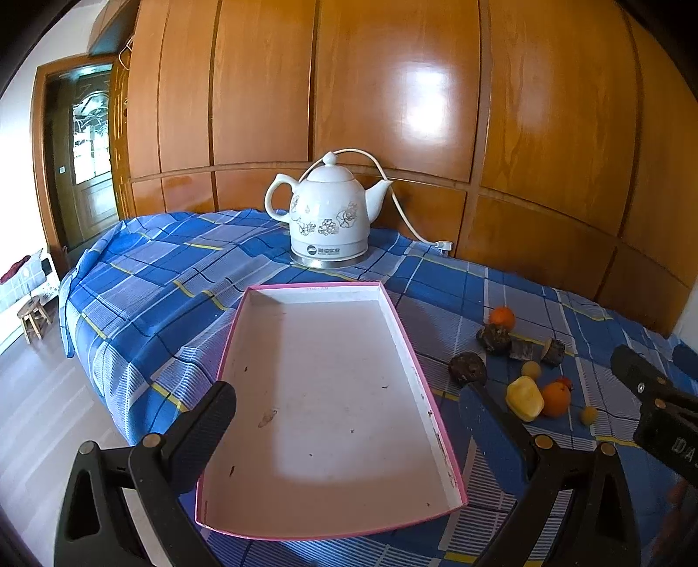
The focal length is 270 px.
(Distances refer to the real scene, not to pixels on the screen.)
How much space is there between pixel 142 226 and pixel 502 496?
102.1cm

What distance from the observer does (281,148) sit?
0.599 metres

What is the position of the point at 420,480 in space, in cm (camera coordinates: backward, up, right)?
(-17.5, -14.1, 5.9)

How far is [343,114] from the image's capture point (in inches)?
19.53

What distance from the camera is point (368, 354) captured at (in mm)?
294

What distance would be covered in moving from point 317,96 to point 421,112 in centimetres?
24.9

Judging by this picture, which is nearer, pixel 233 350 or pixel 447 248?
pixel 233 350

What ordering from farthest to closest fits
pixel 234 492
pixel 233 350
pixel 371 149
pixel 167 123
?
1. pixel 167 123
2. pixel 371 149
3. pixel 233 350
4. pixel 234 492

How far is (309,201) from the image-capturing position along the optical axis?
421 mm

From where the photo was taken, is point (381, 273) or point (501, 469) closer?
point (501, 469)

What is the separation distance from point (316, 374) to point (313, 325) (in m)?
0.080

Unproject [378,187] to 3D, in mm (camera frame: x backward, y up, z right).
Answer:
(-440, 206, 55)

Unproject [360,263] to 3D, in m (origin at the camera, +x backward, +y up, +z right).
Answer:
(-0.485, 0.074, 0.025)

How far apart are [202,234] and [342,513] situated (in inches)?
26.87

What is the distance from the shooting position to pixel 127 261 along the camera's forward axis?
49.8 cm

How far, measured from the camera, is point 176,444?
0.061 meters

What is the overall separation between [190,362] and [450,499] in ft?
0.923

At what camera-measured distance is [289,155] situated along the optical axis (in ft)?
1.986

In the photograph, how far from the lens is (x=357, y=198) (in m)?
0.429

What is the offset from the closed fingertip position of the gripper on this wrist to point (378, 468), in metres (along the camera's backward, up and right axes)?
(-0.055, -0.097, 0.025)

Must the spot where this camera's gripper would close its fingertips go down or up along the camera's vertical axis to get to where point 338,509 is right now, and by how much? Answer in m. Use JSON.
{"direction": "down", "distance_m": 0.117}

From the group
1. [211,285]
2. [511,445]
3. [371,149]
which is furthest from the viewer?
[371,149]

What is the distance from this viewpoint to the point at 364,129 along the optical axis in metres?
0.500

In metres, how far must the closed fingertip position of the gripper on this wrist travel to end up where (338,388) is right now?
0.133

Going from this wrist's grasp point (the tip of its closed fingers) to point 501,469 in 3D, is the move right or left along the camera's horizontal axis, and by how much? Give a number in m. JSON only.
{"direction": "right", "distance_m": 0.050}

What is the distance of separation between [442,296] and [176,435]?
1.323 feet

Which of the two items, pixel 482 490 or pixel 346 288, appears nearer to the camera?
pixel 482 490
